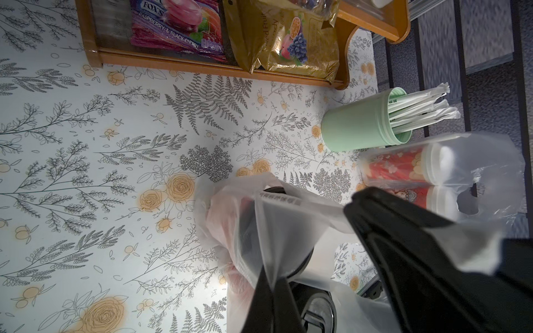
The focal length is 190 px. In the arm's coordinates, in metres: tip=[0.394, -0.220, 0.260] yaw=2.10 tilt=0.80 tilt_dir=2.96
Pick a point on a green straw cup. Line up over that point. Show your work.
Green straw cup: pixel (356, 125)
Going straight down, the gripper lands at: (184, 215)
Offset right in the image ≈ 0.305 m
Offset up in the image ≈ 0.160 m
Image right, in the arm's axes = (cos(yaw), sin(yaw)) = (cos(2.10), sin(2.10)) = (-0.505, 0.863)
Image up, in the arm's axes = (-sin(yaw), cos(yaw)) = (-0.863, -0.505)
Move = offset right · image right + offset up · image up = 0.305 · (-0.505, 0.863) + 0.160 · (-0.863, -0.505) = (-0.292, 0.182) m
Target = tip + move = (0.394, -0.220) + (-0.292, 0.182) = (0.102, -0.038) m
Length of the move = √((-0.292)² + 0.182²) = 0.344 m
Lined up already (within 0.02 m)? 0.344 ≥ 0.02, so no
